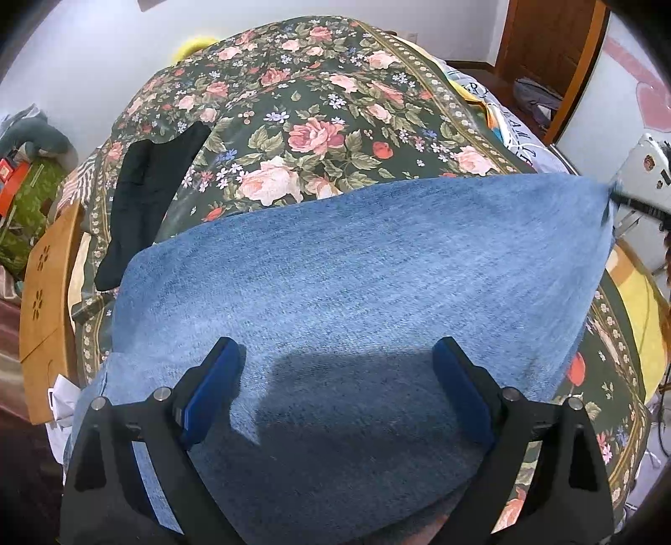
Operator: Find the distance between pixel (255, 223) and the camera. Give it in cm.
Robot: 17.8cm
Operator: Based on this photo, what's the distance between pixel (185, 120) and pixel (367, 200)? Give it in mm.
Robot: 453mm
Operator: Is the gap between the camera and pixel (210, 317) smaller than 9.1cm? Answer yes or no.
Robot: no
